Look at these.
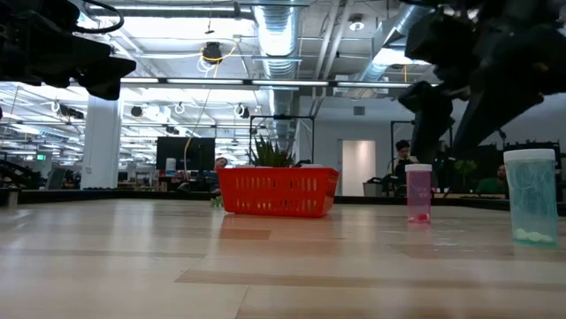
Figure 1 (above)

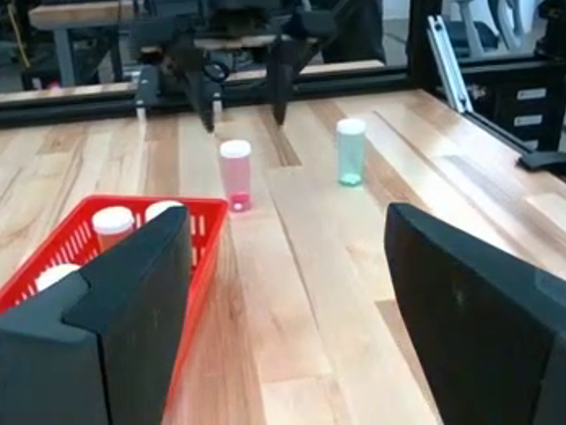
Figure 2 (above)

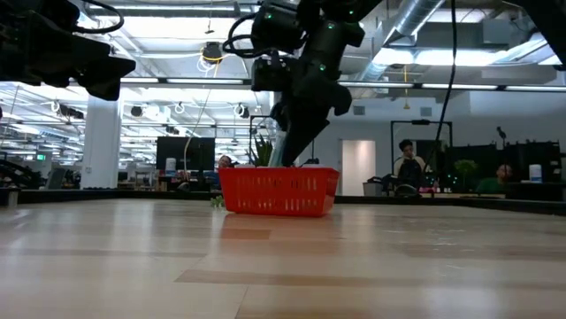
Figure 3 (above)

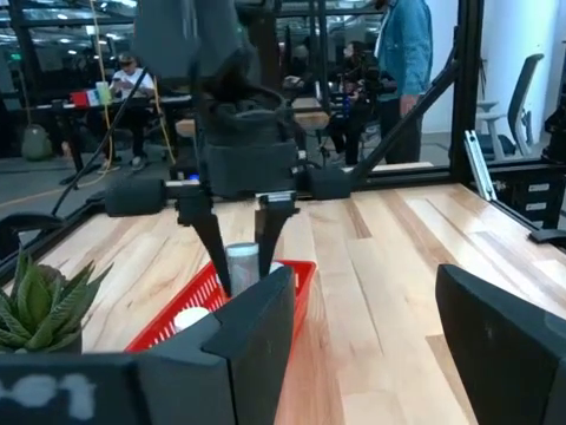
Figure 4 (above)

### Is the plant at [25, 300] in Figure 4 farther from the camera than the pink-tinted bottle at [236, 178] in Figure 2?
nope

